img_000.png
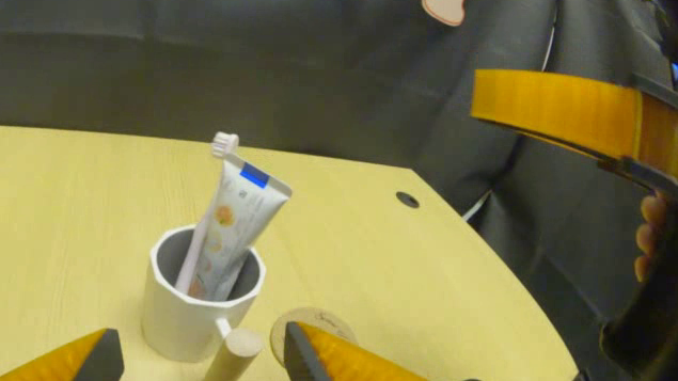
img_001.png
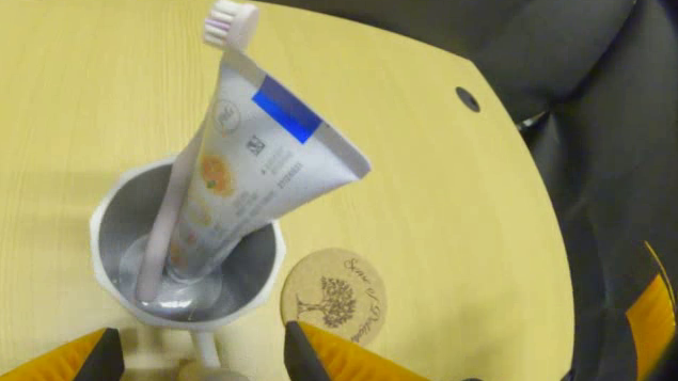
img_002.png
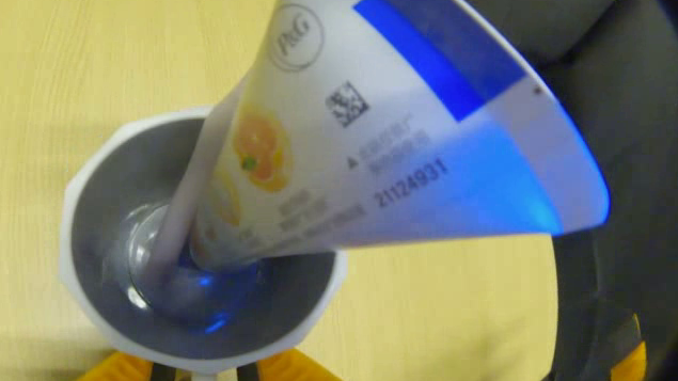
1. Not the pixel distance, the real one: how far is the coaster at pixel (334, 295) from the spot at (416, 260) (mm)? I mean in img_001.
120 mm
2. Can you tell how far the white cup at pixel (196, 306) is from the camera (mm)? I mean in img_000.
203 mm
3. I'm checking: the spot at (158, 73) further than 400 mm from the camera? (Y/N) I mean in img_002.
N
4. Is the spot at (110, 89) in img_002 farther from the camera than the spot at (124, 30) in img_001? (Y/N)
N
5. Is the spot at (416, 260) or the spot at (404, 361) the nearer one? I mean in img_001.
the spot at (404, 361)
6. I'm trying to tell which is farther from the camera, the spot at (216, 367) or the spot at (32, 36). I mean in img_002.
the spot at (32, 36)
